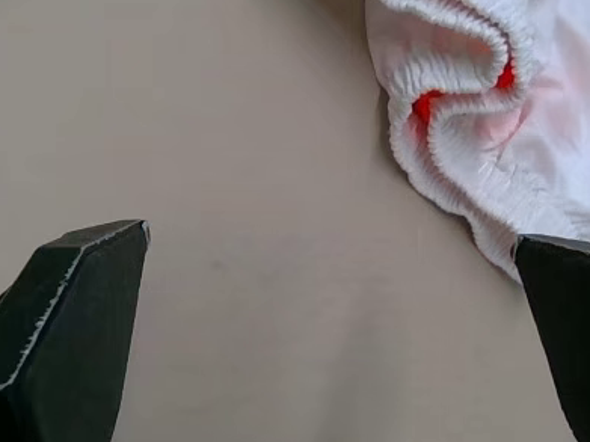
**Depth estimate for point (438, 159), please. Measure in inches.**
It's about 8.3in away.

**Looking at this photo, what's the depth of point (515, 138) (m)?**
Looks like 0.225m.

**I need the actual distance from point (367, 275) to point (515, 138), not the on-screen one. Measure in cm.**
Roughly 8.1cm in a straight line.

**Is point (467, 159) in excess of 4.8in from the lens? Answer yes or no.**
Yes

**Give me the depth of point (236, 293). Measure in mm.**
The depth is 170mm.

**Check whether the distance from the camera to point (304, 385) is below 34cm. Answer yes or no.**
Yes

